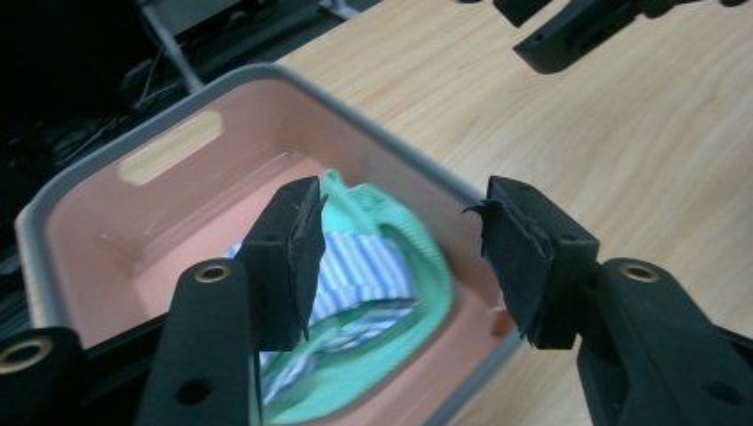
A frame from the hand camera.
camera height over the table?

24.1 cm

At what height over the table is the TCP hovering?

14.9 cm

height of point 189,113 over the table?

8.1 cm

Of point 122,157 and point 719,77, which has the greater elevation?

Point 122,157

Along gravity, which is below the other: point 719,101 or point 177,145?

Point 719,101

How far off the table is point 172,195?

3.4 cm

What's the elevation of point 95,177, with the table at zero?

7.7 cm

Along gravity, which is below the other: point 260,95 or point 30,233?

Point 260,95

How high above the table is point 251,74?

8.4 cm

